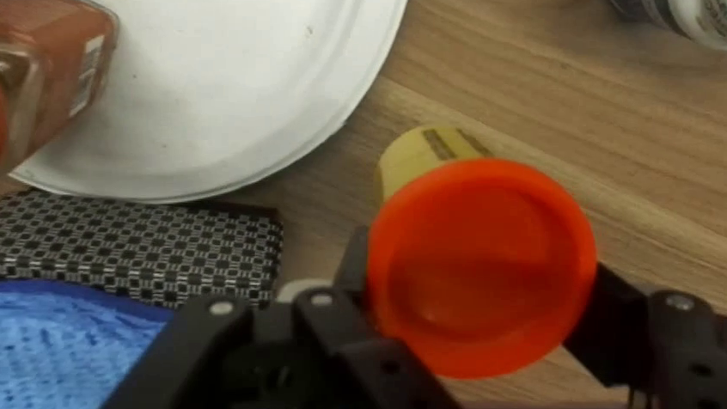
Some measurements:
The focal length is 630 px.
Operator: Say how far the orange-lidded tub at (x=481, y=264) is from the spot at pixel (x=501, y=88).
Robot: 14.2 cm.
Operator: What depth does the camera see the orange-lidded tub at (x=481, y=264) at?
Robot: 14.0 cm.
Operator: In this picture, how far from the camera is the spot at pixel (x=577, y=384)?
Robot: 33.5 cm.
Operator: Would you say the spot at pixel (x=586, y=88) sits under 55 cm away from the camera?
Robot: Yes.
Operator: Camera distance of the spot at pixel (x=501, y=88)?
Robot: 26.4 cm.
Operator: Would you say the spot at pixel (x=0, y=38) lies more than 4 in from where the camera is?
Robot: Yes.
